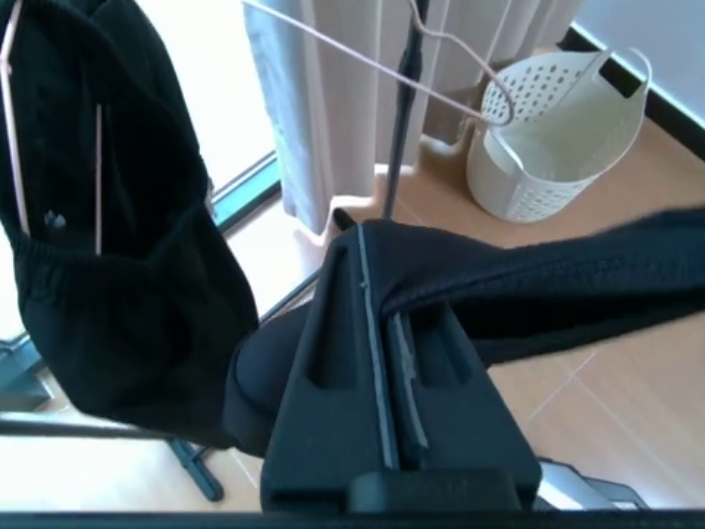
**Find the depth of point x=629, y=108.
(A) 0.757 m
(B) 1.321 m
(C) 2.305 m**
B

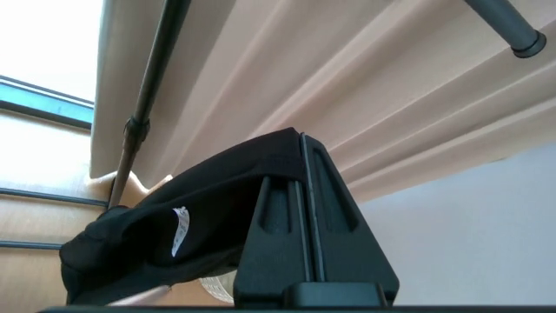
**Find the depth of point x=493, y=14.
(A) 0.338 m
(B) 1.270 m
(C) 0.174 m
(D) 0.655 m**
A

